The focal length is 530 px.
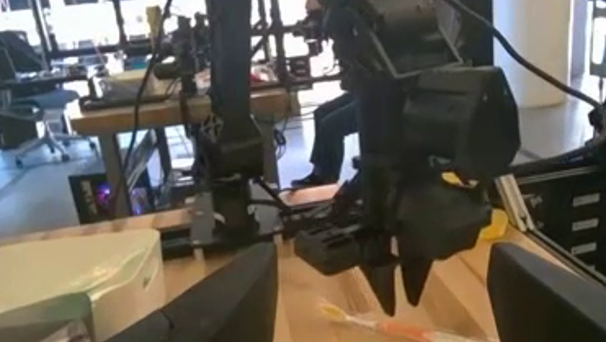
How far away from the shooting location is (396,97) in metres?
0.396

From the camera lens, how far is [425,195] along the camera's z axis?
40.7 cm

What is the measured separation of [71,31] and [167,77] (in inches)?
95.19

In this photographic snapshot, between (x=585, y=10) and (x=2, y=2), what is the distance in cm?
433.9

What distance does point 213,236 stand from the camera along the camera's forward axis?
0.717 metres

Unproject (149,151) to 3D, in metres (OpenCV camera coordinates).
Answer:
(-0.764, -0.098, 2.728)

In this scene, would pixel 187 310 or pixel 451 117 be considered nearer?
pixel 187 310

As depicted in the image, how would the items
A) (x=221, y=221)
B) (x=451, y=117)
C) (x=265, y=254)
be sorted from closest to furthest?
(x=265, y=254), (x=451, y=117), (x=221, y=221)

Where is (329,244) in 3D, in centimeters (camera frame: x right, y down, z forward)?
(2.1, 5.7, 40.8)

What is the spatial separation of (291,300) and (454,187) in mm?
253

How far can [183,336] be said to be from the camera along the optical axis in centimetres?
6.7

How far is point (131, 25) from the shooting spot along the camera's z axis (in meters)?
3.755

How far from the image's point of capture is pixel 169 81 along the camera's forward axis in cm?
202.4

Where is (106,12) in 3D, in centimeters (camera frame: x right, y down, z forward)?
(-139.8, -113.9, 391.4)

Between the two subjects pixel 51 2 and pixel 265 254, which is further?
pixel 51 2

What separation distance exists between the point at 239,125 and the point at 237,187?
92mm

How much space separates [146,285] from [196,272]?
0.437 feet

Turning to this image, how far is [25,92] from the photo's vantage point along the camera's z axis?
3.798 m

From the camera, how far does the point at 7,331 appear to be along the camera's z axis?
1.542ft

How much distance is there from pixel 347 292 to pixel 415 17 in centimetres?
31.5

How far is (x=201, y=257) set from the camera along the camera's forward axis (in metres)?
0.708

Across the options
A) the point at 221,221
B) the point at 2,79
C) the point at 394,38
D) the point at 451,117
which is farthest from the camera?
the point at 2,79

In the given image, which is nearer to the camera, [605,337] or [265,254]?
[605,337]
